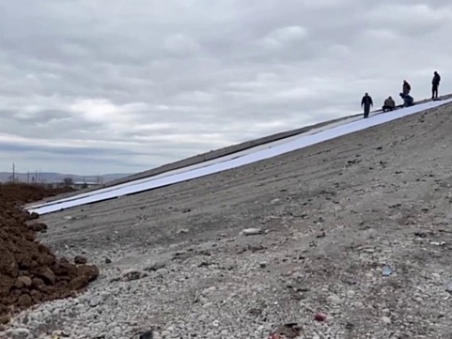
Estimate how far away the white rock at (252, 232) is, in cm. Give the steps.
Edge pixels: (242, 232), (263, 230)
Real span: about 27.9 cm
Span in pixels = sqrt((263 - 242)^2 + (232 - 230)^2) = 21 px
Focal length: about 580 px
Distance from the camera = focal length * real span / span in pixels = 580 * 27.9 / 21 = 770.6 cm
